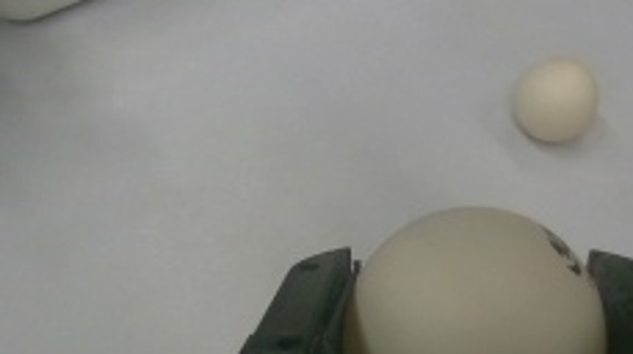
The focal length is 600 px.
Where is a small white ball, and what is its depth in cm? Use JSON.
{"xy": [556, 95], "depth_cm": 27.6}
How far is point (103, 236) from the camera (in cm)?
26.8
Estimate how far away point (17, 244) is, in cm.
26.4
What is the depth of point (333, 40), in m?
0.328
